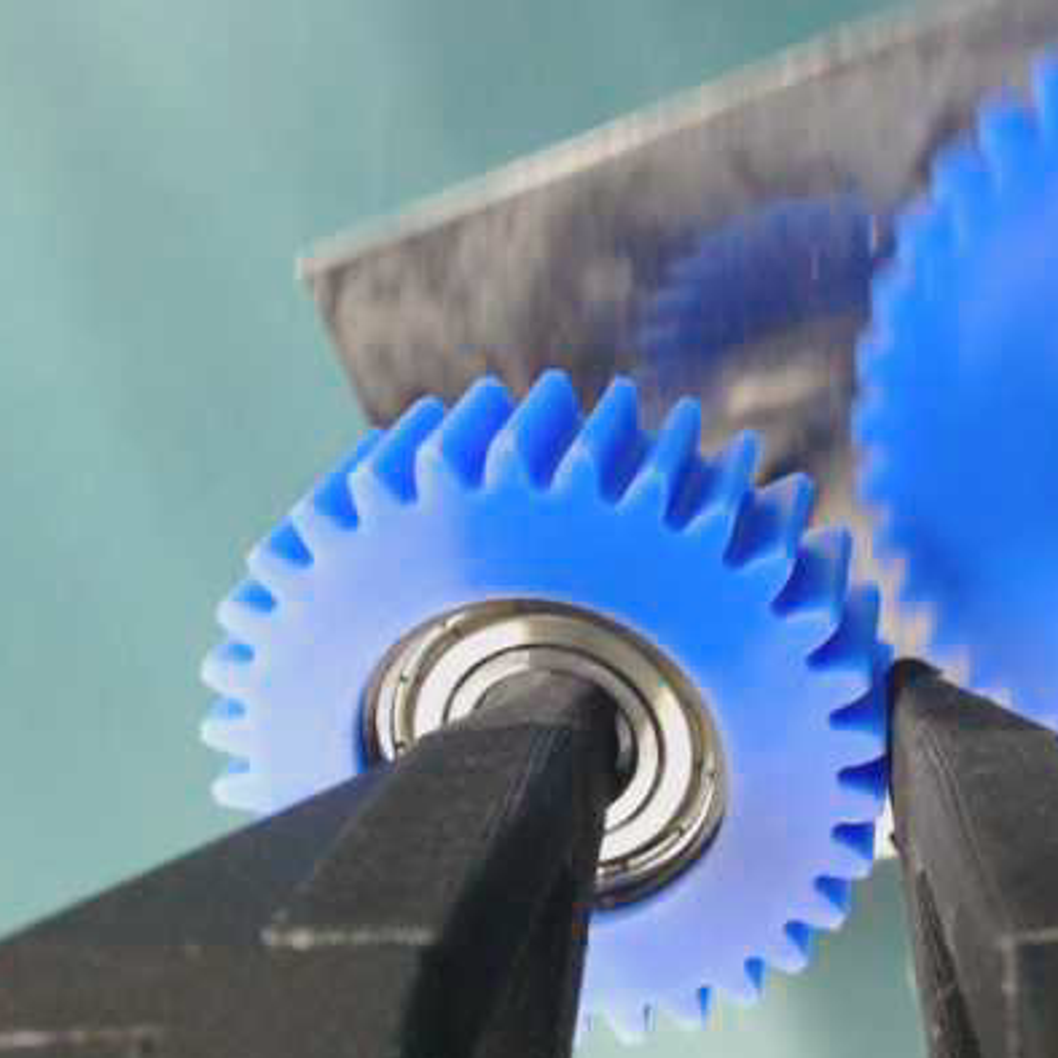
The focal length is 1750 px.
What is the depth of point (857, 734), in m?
0.160
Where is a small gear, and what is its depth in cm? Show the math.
Pixel: (492, 538)
Edge pixels: (295, 506), (868, 845)
Apparent size = √((868 - 295)² + (845 - 506)²) = 666 px
Physical size ≈ 6.2 cm
Depth = focal length × physical size / apparent size = 1750 × 6.2 / 666 = 16.3 cm
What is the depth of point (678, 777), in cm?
16.4
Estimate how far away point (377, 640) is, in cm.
16.2
